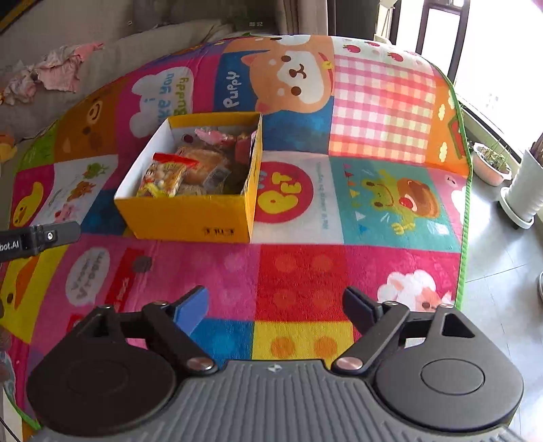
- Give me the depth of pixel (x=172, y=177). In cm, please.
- 27.2 centimeters
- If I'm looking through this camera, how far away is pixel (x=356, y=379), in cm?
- 4.9 centimeters
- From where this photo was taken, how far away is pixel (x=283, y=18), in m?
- 0.597 meters
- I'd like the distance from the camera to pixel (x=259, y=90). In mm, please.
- 371 millimeters
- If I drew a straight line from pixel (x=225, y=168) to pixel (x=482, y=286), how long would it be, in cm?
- 115.3 centimeters
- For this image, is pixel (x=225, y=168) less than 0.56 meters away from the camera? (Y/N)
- Y
